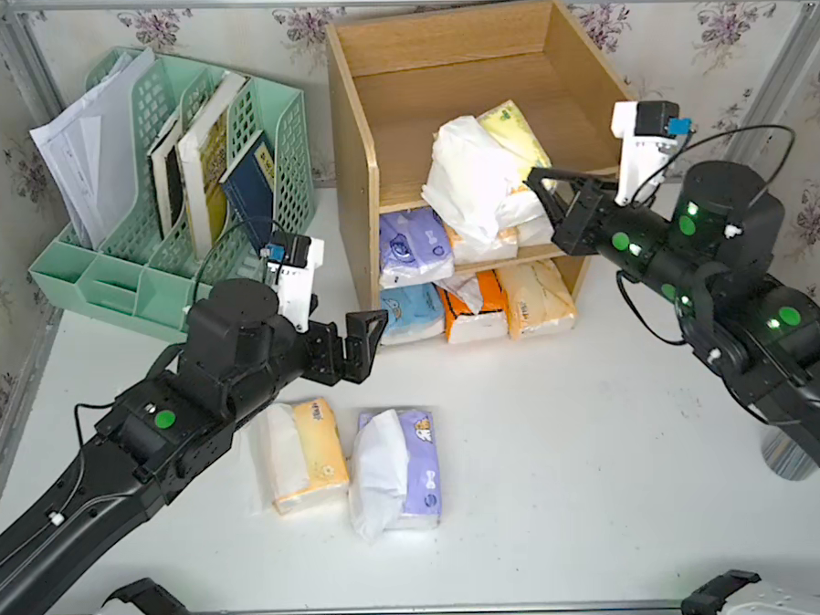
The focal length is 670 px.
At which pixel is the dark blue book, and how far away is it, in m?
(250, 183), 1.030 m
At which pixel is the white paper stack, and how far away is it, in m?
(91, 150), 0.931 m
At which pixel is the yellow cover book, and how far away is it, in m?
(204, 149), 0.918 m
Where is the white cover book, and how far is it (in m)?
(166, 157), 0.974 m
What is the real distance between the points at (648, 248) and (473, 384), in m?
0.475
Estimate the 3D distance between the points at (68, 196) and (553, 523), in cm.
78.9
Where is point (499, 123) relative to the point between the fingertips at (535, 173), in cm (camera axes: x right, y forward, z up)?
-3.1, 3.2, 5.6
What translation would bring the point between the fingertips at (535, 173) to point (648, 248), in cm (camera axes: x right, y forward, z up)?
7.3, -10.1, -7.4
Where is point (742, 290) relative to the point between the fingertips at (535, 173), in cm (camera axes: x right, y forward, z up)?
12.2, -15.8, -10.6
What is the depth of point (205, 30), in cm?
103.9
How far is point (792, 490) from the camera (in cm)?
87.7
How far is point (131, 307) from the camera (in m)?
1.009
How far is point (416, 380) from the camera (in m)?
0.983
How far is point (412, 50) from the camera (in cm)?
90.5
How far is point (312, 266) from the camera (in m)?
0.632
